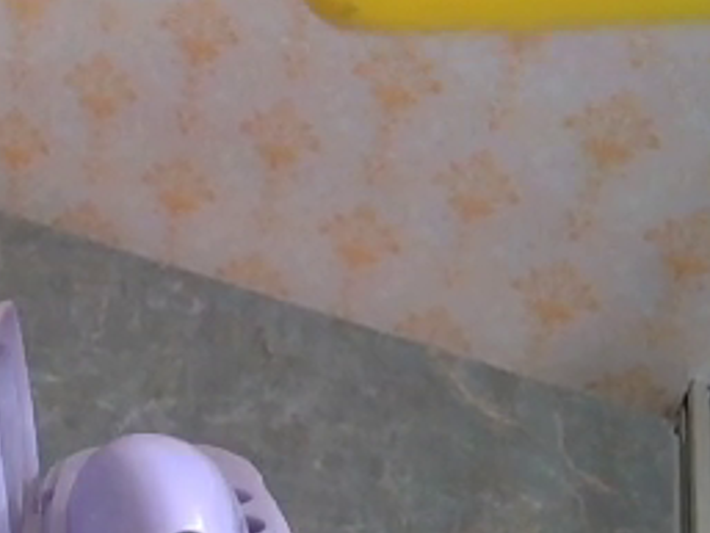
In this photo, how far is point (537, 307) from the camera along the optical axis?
0.795 meters

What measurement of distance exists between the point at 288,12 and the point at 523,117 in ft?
0.557

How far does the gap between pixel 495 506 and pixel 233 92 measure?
338 mm

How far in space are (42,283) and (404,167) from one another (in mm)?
263

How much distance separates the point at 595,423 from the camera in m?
0.724

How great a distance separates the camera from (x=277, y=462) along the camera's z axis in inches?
24.54

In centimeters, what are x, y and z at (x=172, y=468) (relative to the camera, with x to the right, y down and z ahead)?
(-1.3, 1.4, 7.4)

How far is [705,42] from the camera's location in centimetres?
69.2

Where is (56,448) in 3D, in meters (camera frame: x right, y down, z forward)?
(-0.166, 0.102, 0.589)

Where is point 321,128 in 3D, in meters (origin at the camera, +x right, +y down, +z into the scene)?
(-0.025, -0.097, 0.771)

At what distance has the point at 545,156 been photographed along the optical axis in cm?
74.5

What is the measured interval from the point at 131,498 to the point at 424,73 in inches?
26.93

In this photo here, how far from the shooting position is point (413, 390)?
71.4 centimetres

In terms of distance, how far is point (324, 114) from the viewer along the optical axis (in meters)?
0.766

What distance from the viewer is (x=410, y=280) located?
31.75 inches

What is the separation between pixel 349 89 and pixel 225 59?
9.1cm

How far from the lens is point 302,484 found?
0.611m

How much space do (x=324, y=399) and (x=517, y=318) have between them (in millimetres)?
183
